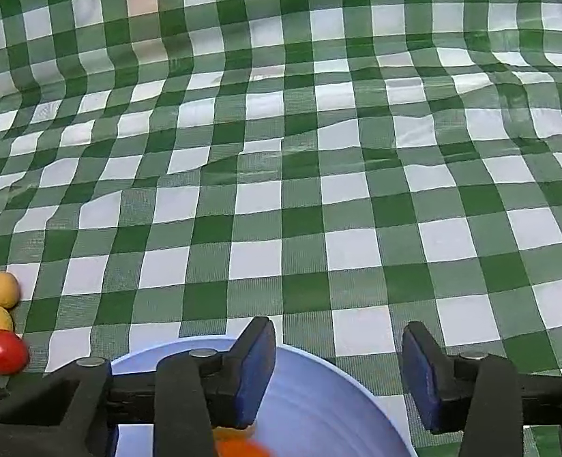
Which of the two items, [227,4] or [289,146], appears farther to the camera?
[227,4]

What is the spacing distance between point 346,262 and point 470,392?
0.228 meters

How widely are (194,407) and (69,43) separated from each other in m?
0.522

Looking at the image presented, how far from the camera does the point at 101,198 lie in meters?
0.392

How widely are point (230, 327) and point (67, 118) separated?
0.327m

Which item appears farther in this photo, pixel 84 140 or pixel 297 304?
pixel 84 140

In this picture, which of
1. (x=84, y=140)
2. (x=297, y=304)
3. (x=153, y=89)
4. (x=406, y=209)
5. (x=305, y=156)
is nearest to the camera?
(x=297, y=304)

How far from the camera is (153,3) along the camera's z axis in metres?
0.477

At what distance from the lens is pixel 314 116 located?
0.426 m

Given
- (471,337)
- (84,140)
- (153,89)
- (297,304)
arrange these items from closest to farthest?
1. (471,337)
2. (297,304)
3. (84,140)
4. (153,89)

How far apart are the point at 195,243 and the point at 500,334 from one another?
0.205 meters

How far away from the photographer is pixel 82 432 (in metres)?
0.069

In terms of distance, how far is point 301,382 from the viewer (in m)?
0.250

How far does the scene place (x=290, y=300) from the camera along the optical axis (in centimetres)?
30.4

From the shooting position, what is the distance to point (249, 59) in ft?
1.666

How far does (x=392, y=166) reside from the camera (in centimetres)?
37.5

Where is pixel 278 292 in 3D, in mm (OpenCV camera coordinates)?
(-2, 39, 309)

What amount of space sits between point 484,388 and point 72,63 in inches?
21.33

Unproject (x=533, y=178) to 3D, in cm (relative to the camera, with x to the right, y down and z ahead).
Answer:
(18.5, -3.6, 34.4)

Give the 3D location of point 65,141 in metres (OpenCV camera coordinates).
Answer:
(-0.212, -0.082, 0.464)

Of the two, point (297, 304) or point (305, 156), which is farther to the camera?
point (305, 156)

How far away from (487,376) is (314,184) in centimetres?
29.3

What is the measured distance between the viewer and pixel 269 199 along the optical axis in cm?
36.8
